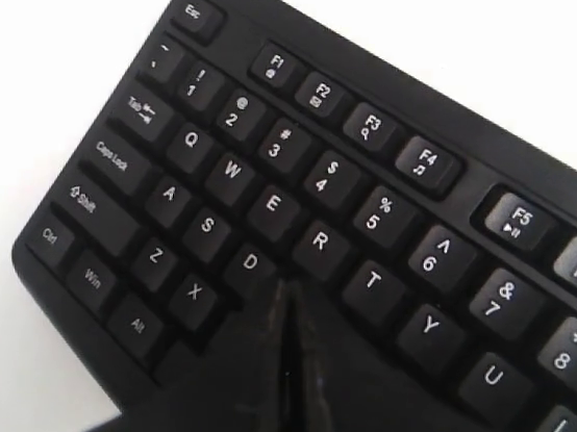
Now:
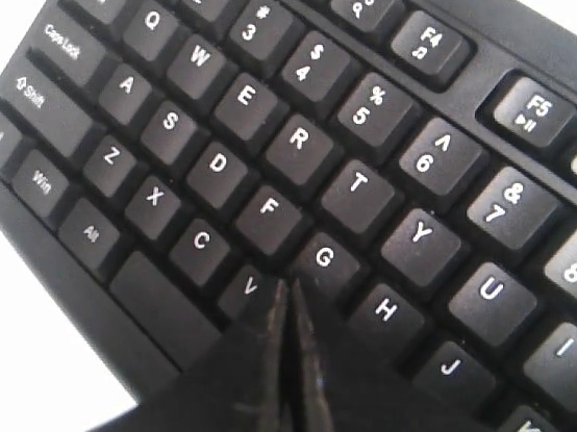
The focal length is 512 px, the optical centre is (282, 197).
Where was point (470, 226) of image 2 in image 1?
[472, 319]
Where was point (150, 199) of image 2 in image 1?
[190, 294]
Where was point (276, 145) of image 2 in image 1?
[301, 246]
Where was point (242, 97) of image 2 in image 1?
[269, 204]
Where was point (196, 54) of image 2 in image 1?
[229, 168]
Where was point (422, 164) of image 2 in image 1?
[427, 265]
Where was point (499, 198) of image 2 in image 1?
[495, 295]
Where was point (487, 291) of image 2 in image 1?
[490, 378]
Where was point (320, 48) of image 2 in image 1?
[335, 164]
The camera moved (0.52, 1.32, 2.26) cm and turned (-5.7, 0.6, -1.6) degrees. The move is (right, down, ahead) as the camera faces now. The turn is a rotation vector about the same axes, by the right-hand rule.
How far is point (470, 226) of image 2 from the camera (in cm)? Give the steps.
Same point in image 1: (472, 319)
Lens distortion: small
With the camera's turn undone = (472, 319) rotated by (5.7, -0.6, 1.6) degrees = (460, 271)
Shift in y = 271 - 226 = 45 px
Pixels from centre = 271 - 197 = 74 px
Depth = (focal length * move down - pixels from centre * move ahead) / shift = (512 * 1.32 - 74 * 2.26) / 45 = (675.84 - 167.24) / 45 = 508.6 / 45 = 11.3 cm
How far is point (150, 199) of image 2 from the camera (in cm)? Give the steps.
Same point in image 1: (190, 294)
Lens distortion: small
With the camera's turn undone = (190, 294) rotated by (5.7, -0.6, 1.6) degrees = (184, 240)
Shift in y = 240 - 199 = 41 px
Pixels from centre = 240 - 197 = 43 px
Depth = (focal length * move down - pixels from centre * move ahead) / shift = (512 * 1.32 - 43 * 2.26) / 41 = (675.84 - 97.18) / 41 = 578.66 / 41 = 14.1 cm
